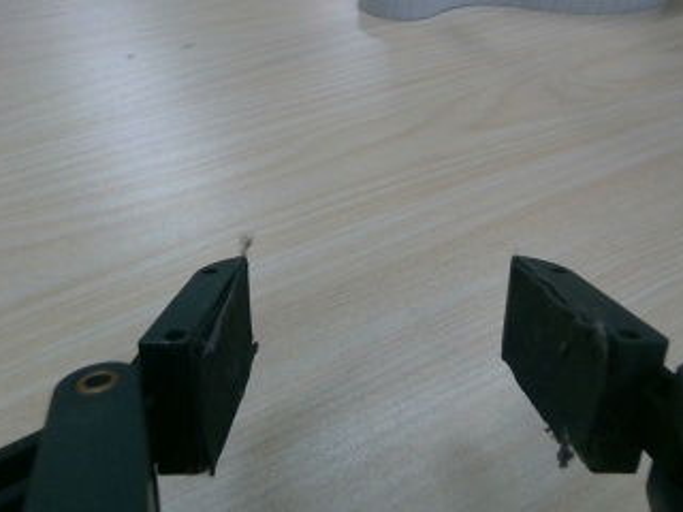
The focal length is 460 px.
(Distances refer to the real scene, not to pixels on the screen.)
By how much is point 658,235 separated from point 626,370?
13.2 cm

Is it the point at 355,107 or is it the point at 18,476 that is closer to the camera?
the point at 18,476

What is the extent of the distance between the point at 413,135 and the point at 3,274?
0.17 meters

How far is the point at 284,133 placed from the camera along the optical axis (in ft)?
0.69

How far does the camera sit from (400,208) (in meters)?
0.18

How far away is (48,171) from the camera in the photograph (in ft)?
0.62

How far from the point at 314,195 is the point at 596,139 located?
5.40 inches

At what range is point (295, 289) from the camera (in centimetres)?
14.9

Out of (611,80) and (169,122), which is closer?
(169,122)

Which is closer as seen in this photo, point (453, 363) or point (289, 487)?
point (289, 487)

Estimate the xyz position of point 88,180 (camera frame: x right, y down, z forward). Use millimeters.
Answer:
(-101, -30, 185)

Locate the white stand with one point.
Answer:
[541,3]

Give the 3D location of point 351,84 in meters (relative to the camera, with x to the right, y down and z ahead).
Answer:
(0.005, -0.091, 0.246)

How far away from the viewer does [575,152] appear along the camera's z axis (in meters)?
0.21

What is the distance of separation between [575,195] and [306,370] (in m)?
0.13

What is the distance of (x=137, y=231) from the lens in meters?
0.17

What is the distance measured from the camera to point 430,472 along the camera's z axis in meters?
0.11

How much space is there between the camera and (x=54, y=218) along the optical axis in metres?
0.17
